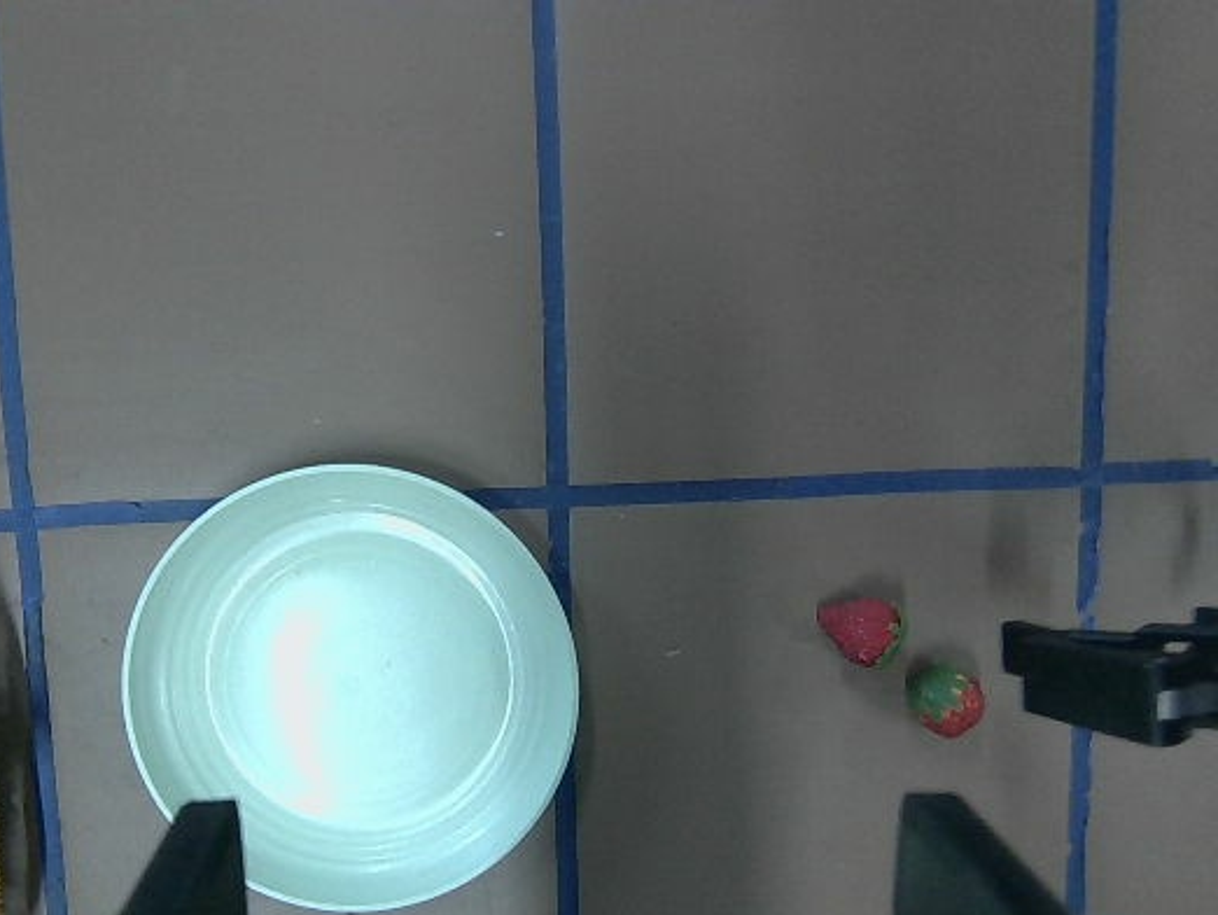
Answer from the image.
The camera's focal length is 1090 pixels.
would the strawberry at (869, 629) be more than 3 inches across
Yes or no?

No.

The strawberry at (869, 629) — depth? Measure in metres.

0.470 metres.

